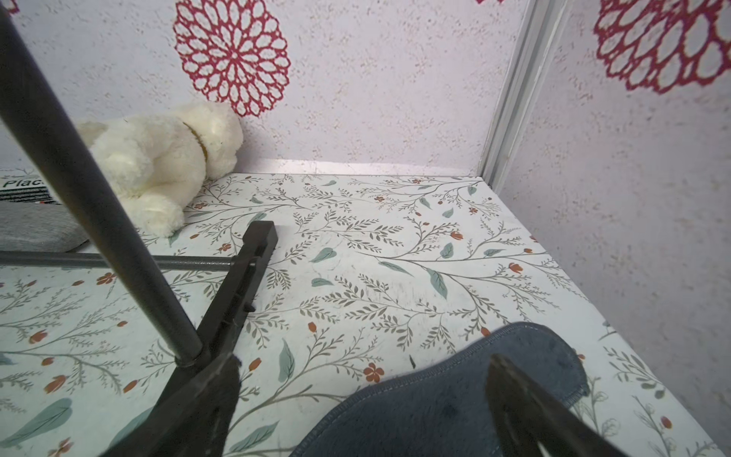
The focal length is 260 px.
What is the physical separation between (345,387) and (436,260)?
16.6cm

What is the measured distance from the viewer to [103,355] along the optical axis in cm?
20.1

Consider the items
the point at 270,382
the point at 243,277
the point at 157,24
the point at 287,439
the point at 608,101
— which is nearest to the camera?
the point at 287,439

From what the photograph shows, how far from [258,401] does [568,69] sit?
1.761 ft

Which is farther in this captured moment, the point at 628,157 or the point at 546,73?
the point at 546,73

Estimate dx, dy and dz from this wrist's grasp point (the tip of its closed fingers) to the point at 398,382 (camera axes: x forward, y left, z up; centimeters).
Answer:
(9.9, -2.6, -6.2)

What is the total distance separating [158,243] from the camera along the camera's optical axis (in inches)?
11.97

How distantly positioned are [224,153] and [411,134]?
33.0cm

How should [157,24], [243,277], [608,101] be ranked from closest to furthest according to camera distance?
[243,277]
[608,101]
[157,24]

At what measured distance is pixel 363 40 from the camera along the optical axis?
0.410 meters

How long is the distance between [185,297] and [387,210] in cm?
26.4

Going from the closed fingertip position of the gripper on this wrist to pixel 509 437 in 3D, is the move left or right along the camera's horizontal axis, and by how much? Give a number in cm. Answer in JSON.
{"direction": "right", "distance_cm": 4.7}

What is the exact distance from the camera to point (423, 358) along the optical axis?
212mm

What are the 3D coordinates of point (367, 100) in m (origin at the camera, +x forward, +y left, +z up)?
(0.455, -0.008, 0.205)

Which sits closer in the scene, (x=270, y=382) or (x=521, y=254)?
(x=270, y=382)

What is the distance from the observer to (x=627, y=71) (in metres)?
0.294

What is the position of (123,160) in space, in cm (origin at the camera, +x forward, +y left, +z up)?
(25.7, 24.1, 5.9)

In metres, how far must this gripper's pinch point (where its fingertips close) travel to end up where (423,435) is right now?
0.114

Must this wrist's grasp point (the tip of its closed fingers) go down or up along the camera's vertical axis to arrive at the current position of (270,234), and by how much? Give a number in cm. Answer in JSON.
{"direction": "up", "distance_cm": 4.0}

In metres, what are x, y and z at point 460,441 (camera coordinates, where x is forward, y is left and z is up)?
(0.166, -0.064, -0.132)

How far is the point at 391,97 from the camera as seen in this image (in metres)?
0.455

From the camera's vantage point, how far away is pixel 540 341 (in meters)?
0.221

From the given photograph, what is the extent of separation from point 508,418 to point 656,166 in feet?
1.115

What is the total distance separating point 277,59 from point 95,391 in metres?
0.435

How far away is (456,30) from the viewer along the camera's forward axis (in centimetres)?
41.2

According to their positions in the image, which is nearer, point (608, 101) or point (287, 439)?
point (287, 439)

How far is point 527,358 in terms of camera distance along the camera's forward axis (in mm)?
207
